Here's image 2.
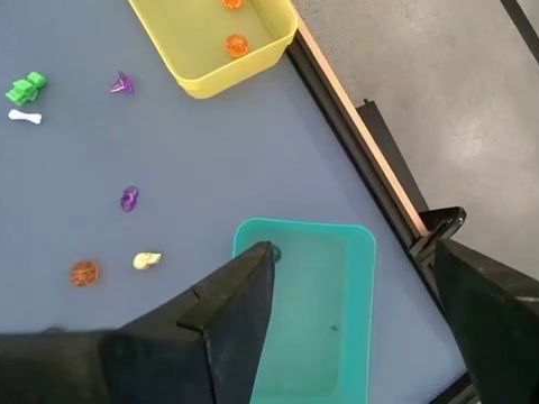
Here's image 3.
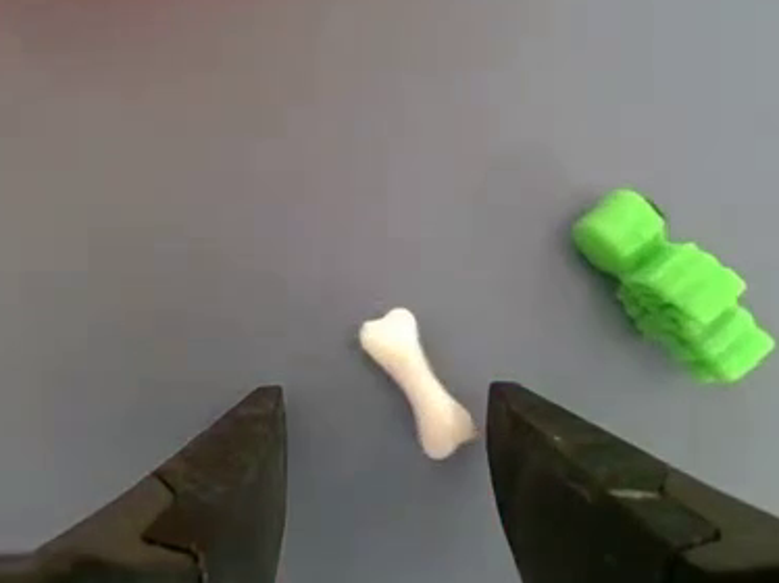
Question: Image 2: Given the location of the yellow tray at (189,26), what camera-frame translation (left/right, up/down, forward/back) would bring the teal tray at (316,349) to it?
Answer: 134 millimetres to the left / 338 millimetres up / 5 millimetres forward.

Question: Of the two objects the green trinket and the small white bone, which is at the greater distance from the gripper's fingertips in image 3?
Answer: The green trinket.

